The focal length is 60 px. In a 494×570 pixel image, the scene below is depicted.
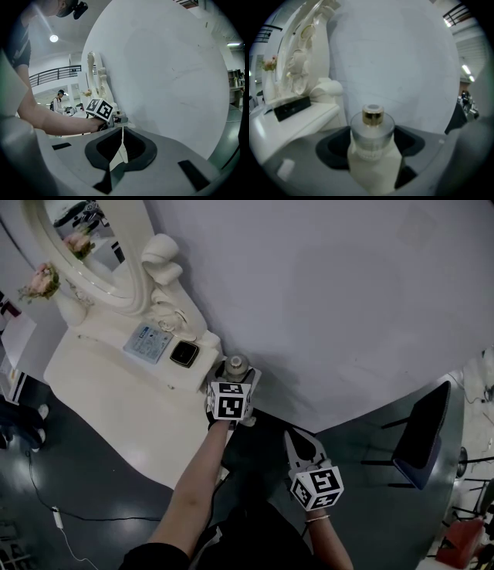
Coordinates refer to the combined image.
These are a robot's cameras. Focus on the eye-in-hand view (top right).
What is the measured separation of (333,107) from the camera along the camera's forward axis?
0.282ft

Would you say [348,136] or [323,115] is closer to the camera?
[323,115]

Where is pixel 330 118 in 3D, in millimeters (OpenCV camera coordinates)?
(-60, 29, 70)

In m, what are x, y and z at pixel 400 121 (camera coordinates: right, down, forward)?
(0.085, 0.070, 0.155)

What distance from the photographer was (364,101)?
142mm

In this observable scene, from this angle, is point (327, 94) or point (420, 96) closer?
point (327, 94)

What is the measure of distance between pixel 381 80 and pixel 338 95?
9.7cm

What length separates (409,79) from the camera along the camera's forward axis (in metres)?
0.126

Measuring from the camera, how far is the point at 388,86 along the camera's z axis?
0.434 feet

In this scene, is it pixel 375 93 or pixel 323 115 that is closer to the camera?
pixel 323 115

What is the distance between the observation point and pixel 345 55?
11.6 cm

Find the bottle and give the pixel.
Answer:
(372, 132)

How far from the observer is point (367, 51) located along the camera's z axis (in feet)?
0.371

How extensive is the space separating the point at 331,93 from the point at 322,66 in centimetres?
6.1

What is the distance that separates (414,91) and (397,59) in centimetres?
9.4

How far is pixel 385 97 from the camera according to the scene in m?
0.139

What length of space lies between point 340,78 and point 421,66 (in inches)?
8.48

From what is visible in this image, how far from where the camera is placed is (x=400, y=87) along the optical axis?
132mm
